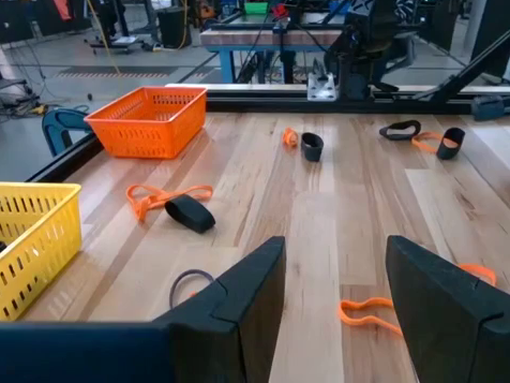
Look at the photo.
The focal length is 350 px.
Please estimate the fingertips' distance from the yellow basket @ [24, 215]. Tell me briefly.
Looks like 31.8 cm.
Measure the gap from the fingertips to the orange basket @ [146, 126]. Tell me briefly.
39.3 cm from the fingertips.
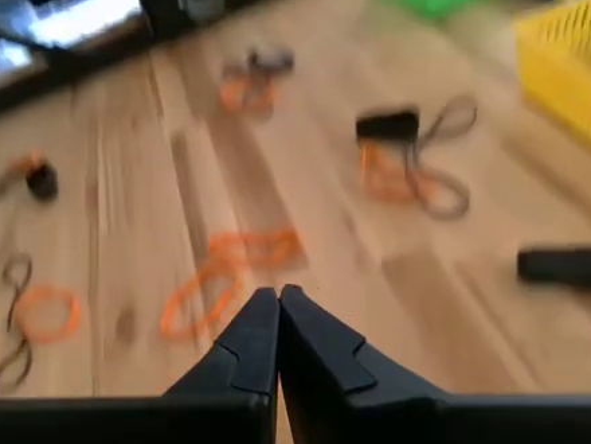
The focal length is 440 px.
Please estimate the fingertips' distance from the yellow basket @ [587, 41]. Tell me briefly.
Looks like 41.0 cm.
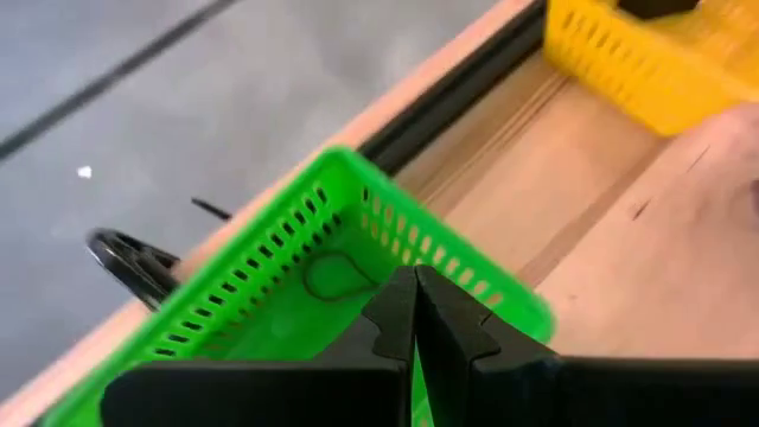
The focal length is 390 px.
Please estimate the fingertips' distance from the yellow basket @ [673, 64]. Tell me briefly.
Looks like 16.4 cm.
